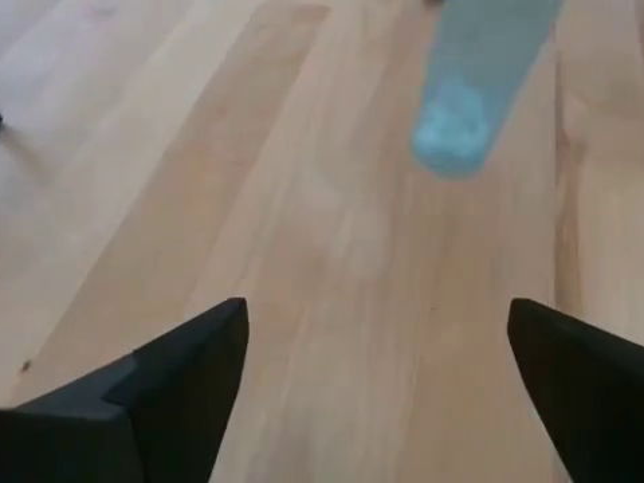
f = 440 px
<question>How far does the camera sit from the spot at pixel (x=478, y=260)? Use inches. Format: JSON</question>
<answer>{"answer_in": 6.9}</answer>
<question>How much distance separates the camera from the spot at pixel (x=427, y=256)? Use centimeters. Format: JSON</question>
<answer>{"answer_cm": 17.8}</answer>
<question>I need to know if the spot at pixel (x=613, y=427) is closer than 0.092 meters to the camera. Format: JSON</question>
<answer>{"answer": true}</answer>
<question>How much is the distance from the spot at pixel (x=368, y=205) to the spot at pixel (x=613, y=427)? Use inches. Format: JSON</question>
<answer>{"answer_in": 5.4}</answer>
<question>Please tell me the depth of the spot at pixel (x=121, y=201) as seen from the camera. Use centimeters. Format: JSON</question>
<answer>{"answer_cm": 20.6}</answer>
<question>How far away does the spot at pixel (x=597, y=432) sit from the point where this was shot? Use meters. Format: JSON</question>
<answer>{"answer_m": 0.073}</answer>
